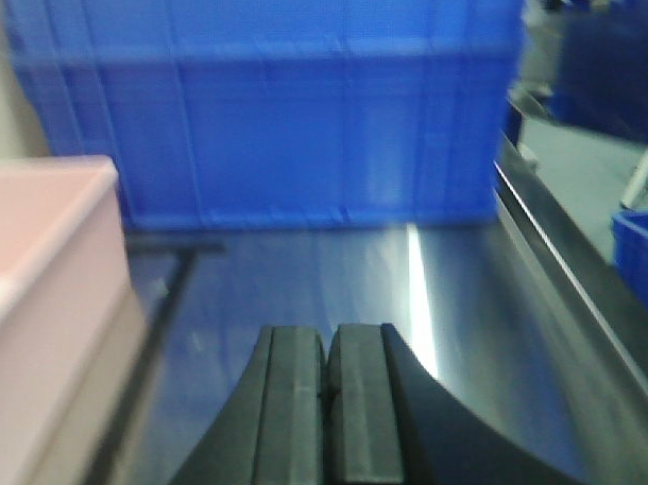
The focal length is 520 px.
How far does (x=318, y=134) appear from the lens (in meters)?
0.458

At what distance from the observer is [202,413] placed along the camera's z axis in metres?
0.297

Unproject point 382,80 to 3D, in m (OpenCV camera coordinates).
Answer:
(0.049, -0.135, 0.430)

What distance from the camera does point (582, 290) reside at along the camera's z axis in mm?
372

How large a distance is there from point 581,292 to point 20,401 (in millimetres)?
349

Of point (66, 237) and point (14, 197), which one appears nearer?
point (66, 237)

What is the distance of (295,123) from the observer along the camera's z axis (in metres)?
0.453

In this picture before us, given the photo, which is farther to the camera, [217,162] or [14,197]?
[217,162]

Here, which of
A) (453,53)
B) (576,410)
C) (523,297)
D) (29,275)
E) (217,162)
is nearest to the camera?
(29,275)

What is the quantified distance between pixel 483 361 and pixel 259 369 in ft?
0.839

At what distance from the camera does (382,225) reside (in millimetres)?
476

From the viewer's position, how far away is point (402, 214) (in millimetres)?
485

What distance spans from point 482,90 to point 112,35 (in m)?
0.301

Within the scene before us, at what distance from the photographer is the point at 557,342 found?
33.2 centimetres

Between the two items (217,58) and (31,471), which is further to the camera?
(217,58)

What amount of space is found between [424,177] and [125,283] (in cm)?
26.9

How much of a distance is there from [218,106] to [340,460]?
41.1cm

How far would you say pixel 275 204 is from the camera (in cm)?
49.2

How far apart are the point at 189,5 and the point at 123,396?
0.287 metres

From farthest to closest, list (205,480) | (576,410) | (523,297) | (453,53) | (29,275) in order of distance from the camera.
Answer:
1. (453,53)
2. (523,297)
3. (576,410)
4. (29,275)
5. (205,480)

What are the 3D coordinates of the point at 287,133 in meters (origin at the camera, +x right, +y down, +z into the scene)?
(-0.032, -0.096, 0.458)

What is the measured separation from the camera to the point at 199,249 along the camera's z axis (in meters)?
0.454

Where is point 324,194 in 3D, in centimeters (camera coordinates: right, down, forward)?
(0.0, -4.5, 48.8)
